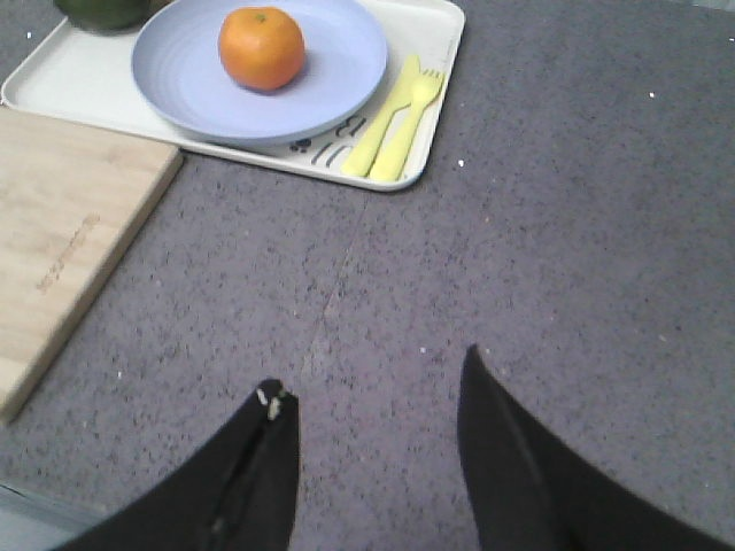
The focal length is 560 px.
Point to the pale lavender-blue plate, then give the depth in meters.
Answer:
[327,80], 0.528 meters

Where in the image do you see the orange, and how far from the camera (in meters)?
(262, 47), 0.464 meters

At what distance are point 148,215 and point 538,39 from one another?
41.3cm

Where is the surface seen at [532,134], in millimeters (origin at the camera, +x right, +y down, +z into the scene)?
(147, -111, 496)

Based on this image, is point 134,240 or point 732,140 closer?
point 134,240

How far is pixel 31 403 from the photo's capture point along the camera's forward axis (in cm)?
35.5

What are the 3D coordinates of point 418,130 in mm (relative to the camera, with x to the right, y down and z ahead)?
(47, -114, 490)

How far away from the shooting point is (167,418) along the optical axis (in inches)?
13.65

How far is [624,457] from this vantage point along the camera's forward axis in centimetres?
33.9

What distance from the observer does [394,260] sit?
41.4 centimetres

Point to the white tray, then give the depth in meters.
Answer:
[442, 69], 0.538 meters

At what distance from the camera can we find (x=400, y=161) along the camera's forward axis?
463mm

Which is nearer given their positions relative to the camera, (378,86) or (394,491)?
(394,491)

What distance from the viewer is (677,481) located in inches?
13.06

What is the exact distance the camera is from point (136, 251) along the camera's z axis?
1.371 ft

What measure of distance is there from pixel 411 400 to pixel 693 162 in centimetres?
32.7

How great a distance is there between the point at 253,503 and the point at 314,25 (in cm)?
56.5

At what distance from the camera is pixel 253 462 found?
0.08m

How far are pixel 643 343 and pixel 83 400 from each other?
365mm

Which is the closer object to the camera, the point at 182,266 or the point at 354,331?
the point at 354,331
